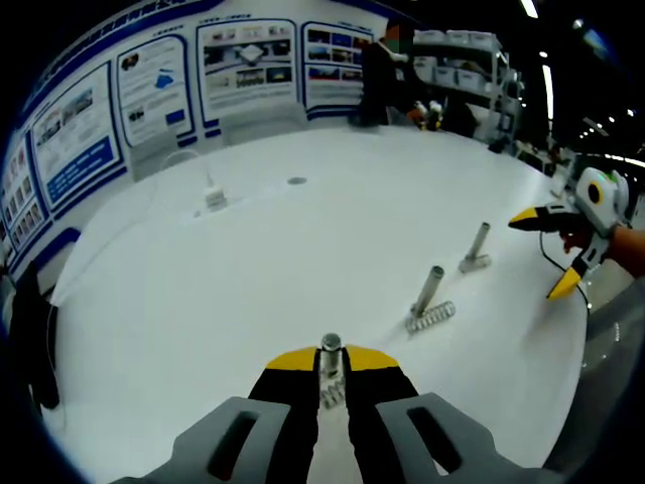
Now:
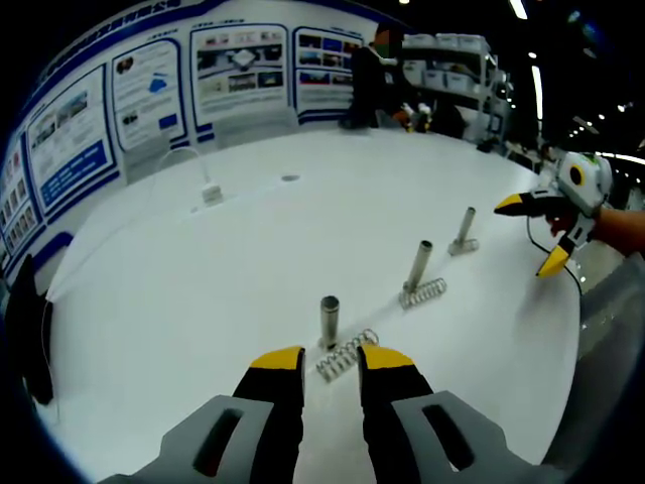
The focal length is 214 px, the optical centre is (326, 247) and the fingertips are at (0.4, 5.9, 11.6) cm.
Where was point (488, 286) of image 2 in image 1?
[497, 307]
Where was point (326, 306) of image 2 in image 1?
[327, 344]
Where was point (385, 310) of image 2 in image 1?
[391, 334]
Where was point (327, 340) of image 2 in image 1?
[329, 368]
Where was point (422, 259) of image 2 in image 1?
[432, 285]
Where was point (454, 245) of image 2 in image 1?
[465, 261]
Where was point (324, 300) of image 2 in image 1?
[325, 338]
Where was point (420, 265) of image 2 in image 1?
[430, 290]
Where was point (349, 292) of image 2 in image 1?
[355, 311]
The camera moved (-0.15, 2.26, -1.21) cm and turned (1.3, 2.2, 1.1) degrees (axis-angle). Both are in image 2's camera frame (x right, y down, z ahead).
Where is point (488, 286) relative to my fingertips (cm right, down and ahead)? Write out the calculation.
Match in image 1: (497, 307)
Lens distortion: too large to triangulate
Estimated depth ≈ 19.9 cm
Right of the camera ≈ 19.3 cm
Down from the camera ≈ 4.7 cm
From the fingertips = (right, down, depth) − fingertips = (19.3, 4.7, 19.9) − (0.4, 5.9, 11.6) = (18.9, -1.2, 8.3) cm
Between the fingers? no
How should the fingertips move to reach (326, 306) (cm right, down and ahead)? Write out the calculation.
Match in image 1: (327, 344)
Lens distortion: too large to triangulate
Estimated depth ≈ 12.4 cm
Right of the camera = (x − centre x) × depth / focal length = (326 − 326) × 12.4 / 214 = 0.0 cm
Down from the camera = (y − centre y) × depth / focal length = (306 − 247) × 12.4 / 214 = 3.4 cm
From the fingertips = (right, down, depth) − fingertips = (0.0, 3.4, 12.4) − (0.4, 5.9, 11.6) = (-0.4, -2.5, 0.8) cm
Between the fingers? no
